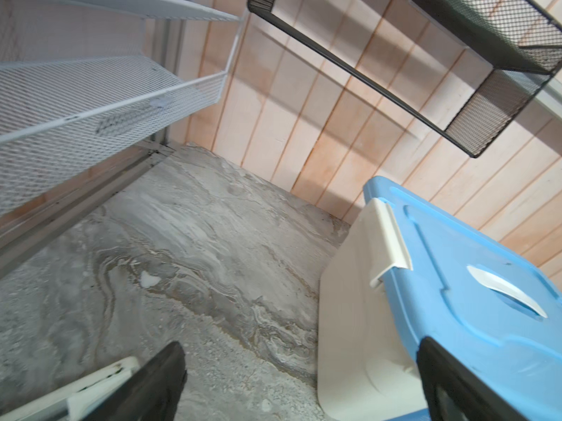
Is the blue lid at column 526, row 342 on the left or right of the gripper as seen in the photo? Right.
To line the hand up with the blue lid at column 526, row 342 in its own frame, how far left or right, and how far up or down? Right 20 cm, down 10 cm.
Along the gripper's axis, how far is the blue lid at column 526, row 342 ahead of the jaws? 7 cm.
